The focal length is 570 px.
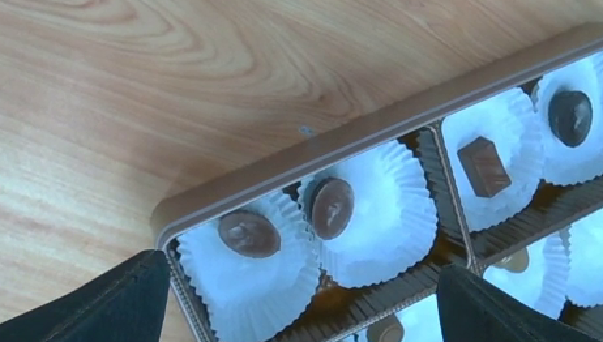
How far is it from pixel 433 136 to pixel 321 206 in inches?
2.90

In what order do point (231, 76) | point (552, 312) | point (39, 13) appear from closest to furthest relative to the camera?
point (39, 13) < point (231, 76) < point (552, 312)

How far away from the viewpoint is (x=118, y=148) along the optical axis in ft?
1.00

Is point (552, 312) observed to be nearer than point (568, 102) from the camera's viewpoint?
No

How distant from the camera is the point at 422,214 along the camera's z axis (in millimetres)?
341

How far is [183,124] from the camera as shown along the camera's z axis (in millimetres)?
312

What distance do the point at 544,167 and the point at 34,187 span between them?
312 millimetres

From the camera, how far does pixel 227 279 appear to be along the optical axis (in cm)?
33.0

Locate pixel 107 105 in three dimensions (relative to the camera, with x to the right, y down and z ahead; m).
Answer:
(-0.102, -0.035, 0.300)

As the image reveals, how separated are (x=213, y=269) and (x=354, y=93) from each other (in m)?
0.13

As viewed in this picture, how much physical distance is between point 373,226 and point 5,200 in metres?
0.21

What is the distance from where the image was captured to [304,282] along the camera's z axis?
33.0cm

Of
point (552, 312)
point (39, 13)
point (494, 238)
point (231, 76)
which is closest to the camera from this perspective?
point (39, 13)

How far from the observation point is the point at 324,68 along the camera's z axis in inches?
12.97

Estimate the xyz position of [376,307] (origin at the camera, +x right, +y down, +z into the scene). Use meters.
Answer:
(0.044, 0.079, 0.324)

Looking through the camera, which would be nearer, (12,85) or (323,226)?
(12,85)

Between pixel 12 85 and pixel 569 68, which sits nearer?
pixel 12 85

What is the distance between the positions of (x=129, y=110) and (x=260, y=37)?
0.08 meters

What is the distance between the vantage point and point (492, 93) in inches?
11.73

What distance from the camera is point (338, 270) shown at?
1.104ft

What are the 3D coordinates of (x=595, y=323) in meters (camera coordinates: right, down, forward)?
(0.205, 0.106, 0.383)

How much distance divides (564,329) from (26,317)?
94mm

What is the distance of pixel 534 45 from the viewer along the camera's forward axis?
1.183 ft
